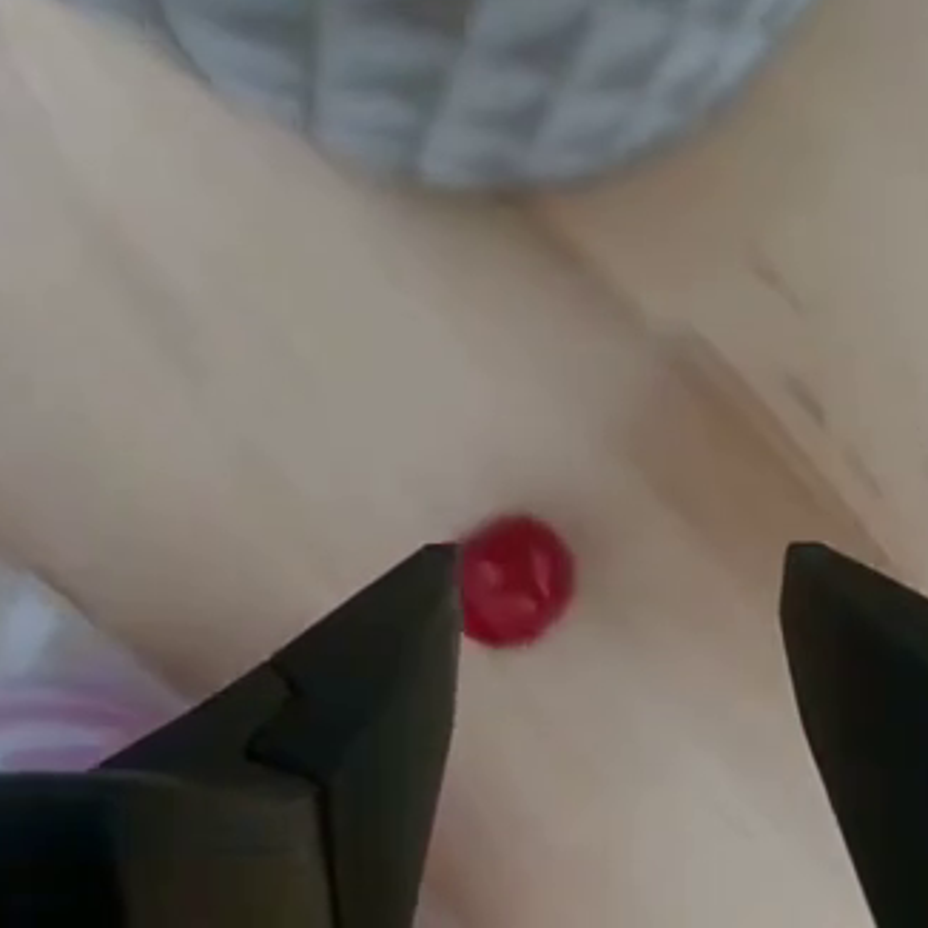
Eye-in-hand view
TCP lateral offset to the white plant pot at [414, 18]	0.025 metres to the left
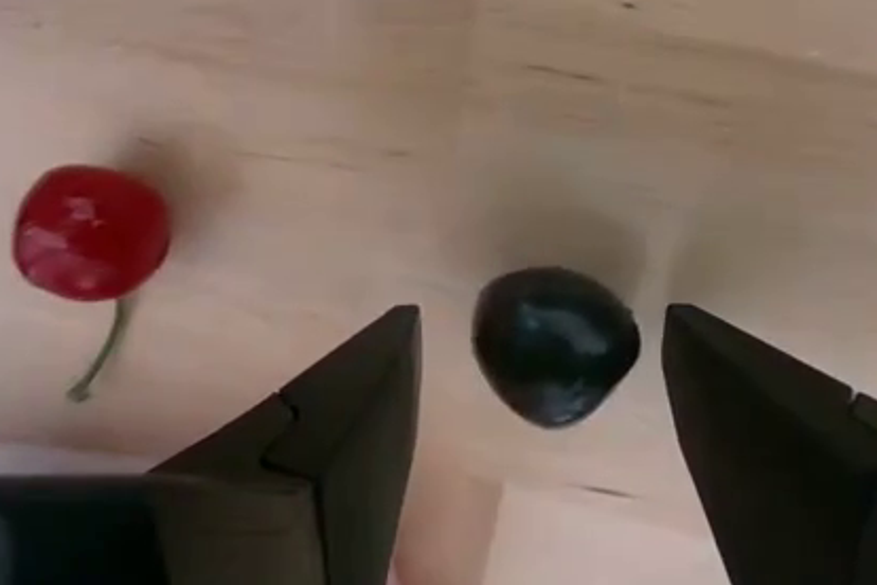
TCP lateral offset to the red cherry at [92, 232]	0.076 metres to the left
